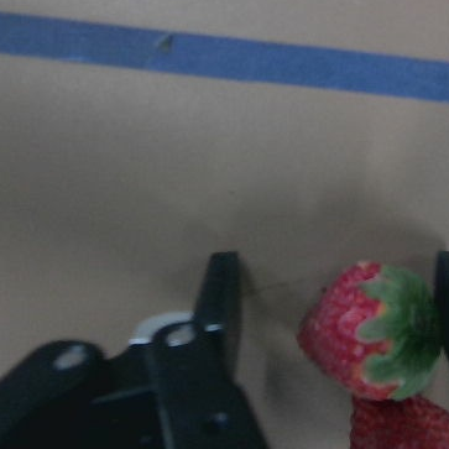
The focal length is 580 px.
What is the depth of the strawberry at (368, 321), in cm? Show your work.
Real size ≈ 2.9 cm
Endpoints: (327, 291), (432, 370)
Apparent size = √((432 − 327)² + (370 − 291)²) = 131 px
Depth = focal length × real size / apparent size = 580 × 2.9 / 131 = 12.8 cm
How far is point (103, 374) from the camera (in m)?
0.103
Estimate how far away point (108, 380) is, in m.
0.104
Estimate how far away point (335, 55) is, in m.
0.137
